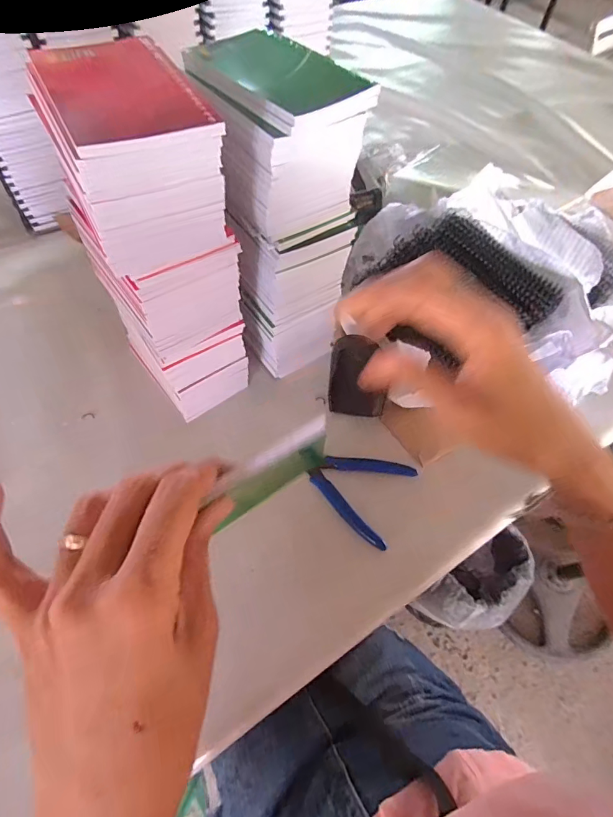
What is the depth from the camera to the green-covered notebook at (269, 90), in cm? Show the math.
Edges: (183, 54), (378, 93)
Real size across the line of sight: about 14.3 cm
Apparent size = sqrt((378 - 183)^2 + (93 - 54)^2) = 199 px
Focal length: about 420 px
Distance = focal length * real size / apparent size = 420 * 14.3 / 199 = 30.2 cm
